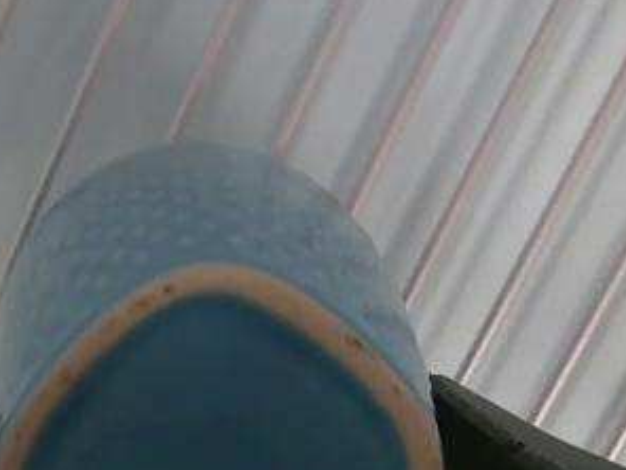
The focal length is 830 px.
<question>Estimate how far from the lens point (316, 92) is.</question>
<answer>23.6 cm</answer>
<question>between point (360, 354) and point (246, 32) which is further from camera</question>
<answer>Point (246, 32)</answer>
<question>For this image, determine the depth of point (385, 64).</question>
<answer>23.9 cm</answer>
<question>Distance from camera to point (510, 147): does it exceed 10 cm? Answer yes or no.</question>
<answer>Yes</answer>
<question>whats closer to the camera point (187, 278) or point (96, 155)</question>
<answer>Point (187, 278)</answer>
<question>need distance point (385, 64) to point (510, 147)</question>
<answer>4.4 cm</answer>
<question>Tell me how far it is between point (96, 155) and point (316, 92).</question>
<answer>6.3 cm</answer>
